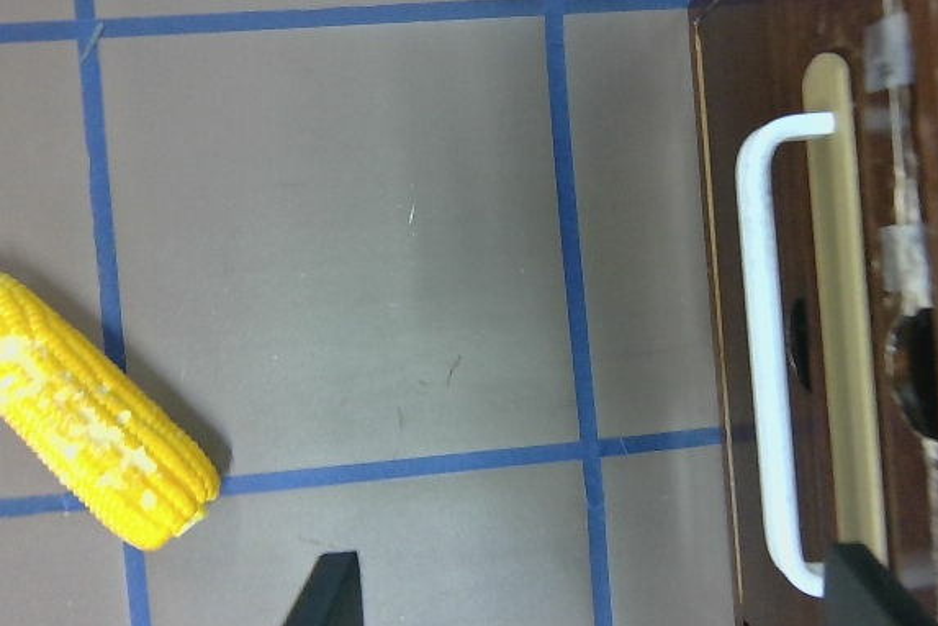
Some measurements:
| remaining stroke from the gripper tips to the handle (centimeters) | 9.8 |
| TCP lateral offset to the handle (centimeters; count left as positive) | -8.2 |
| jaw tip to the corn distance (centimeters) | 28.6 |
